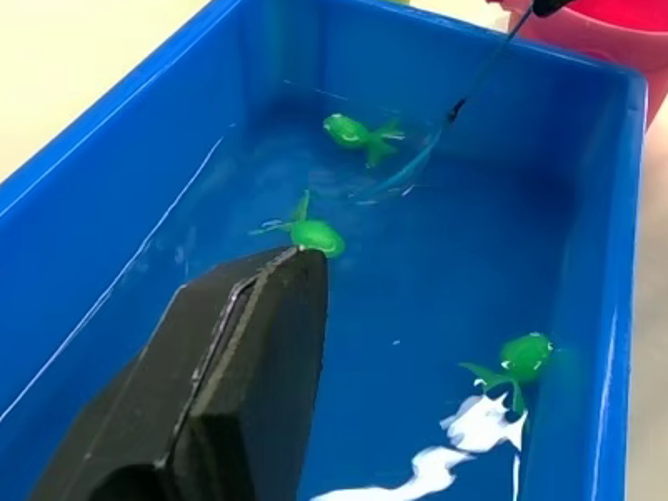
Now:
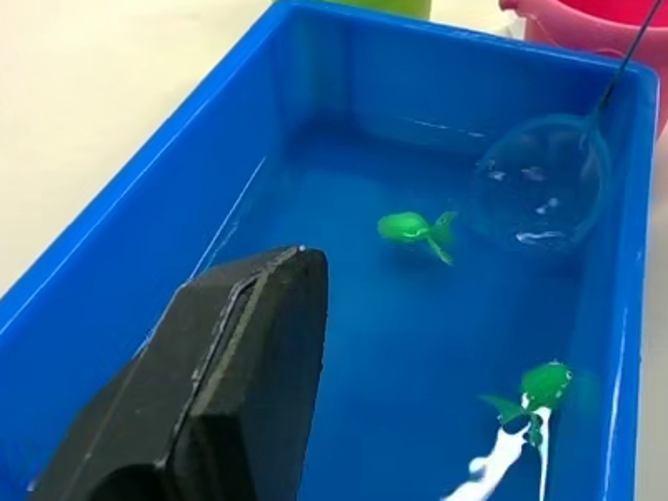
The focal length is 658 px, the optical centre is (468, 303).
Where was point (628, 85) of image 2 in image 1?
[615, 87]
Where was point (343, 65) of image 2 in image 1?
[316, 45]
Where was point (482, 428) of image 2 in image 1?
moved
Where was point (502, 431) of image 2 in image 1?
moved
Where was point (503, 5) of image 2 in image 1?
out of view
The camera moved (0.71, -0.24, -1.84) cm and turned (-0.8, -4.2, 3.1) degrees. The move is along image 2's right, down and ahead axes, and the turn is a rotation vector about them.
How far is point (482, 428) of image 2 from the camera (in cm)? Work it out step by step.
In image 1: it moved, so can't triangulate
Depth ≈ 23.5 cm
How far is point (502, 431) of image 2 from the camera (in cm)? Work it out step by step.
In image 1: it moved, so can't triangulate
Depth ≈ 23.4 cm
